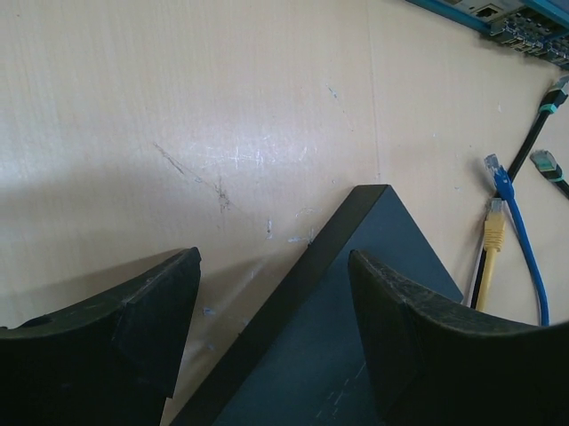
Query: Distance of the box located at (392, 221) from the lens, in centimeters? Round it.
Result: ~18 centimeters.
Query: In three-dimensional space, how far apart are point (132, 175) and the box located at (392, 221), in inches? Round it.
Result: ~5 inches.
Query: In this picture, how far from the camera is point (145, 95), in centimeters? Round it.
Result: ~14 centimeters.
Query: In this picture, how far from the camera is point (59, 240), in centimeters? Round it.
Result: ~12 centimeters.
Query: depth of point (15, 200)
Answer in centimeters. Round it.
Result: ~12 centimeters.
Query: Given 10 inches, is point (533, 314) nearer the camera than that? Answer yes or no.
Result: No.
